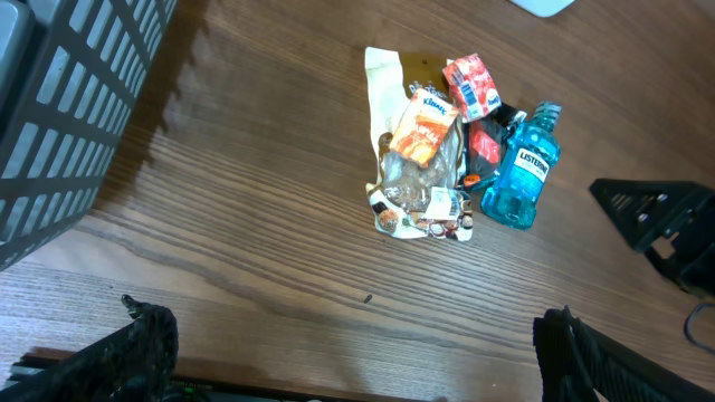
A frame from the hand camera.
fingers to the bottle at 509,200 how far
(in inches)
16.5 inches.
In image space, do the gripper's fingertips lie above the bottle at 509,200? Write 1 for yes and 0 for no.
0.
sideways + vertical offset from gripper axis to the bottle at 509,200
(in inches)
7.6 inches to the right and 5.1 inches down.
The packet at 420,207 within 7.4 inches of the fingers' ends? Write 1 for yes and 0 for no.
0
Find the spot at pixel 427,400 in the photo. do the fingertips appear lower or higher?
Higher.
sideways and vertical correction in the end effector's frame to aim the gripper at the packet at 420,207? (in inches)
2.9 inches to the right and 4.8 inches down.
